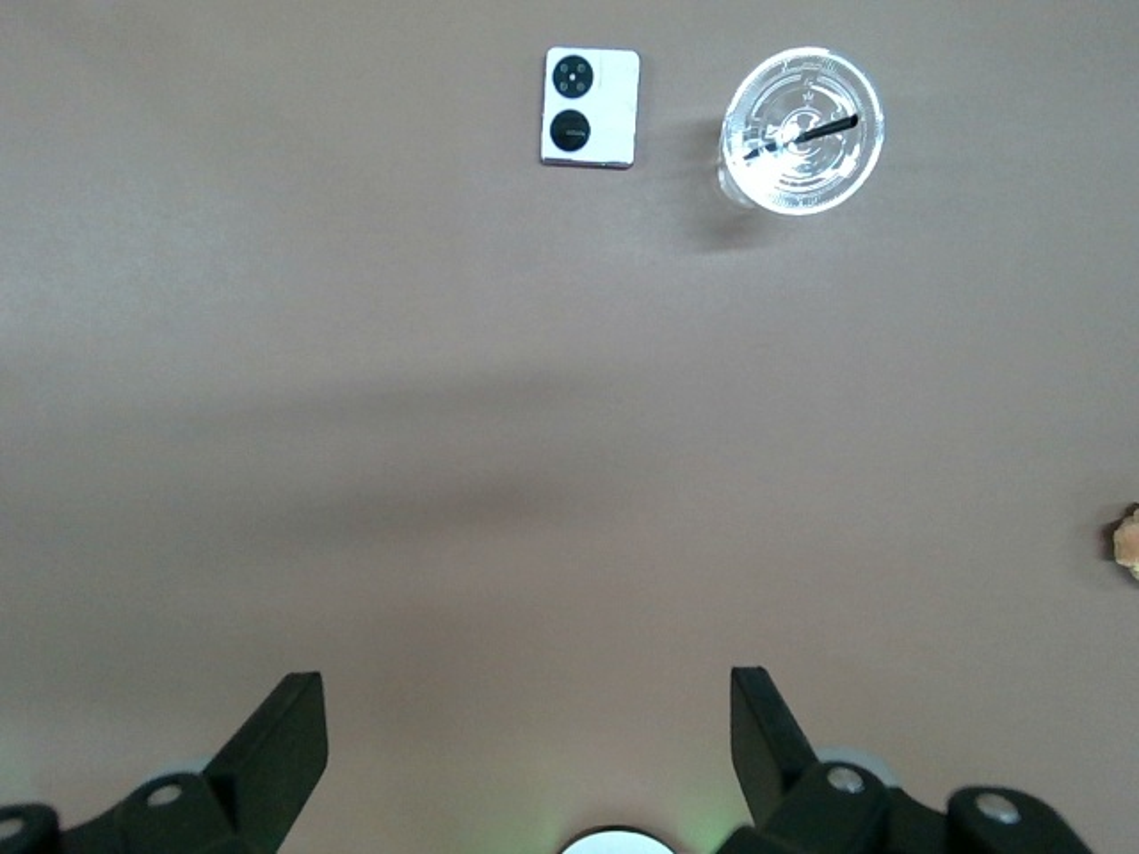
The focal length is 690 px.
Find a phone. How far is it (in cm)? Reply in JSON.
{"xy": [591, 80], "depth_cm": 53.9}
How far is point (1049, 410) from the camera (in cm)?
58.7
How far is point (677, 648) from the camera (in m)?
0.65
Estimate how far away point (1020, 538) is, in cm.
61.3
